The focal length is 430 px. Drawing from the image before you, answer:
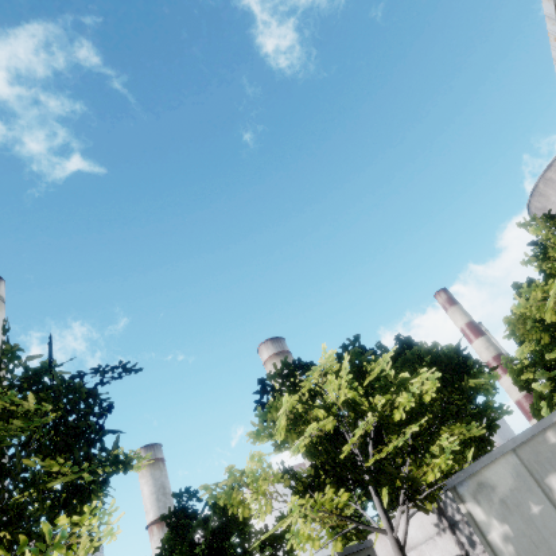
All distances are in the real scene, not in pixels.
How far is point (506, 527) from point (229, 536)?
58.5 feet

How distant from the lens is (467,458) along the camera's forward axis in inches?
577

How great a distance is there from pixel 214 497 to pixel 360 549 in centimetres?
456

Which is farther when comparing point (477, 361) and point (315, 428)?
point (477, 361)

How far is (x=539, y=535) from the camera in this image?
9110 mm

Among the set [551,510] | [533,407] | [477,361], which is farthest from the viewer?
[533,407]

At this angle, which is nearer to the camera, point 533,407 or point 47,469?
point 47,469

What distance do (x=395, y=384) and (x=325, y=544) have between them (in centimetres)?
434

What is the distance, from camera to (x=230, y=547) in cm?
2278

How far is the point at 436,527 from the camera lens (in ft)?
44.7

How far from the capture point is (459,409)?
11152mm

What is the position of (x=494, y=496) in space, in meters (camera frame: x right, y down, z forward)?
(5.06, 5.04, 9.82)

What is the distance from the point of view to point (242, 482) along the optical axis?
36.4 feet

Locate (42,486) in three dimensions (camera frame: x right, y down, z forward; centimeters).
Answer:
(-412, 368, 801)

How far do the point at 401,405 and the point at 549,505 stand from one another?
368 centimetres

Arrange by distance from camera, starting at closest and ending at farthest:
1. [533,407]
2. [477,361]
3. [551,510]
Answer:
[551,510], [477,361], [533,407]

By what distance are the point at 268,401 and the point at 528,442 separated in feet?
21.6

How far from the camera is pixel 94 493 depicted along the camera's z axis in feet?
31.0

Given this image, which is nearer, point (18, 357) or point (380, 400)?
point (18, 357)

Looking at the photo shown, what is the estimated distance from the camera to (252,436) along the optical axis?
1065cm

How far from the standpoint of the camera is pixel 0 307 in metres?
35.2

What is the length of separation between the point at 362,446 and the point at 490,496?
7.40 m

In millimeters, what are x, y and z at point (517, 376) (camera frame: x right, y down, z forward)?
(11839, 4803, 20551)
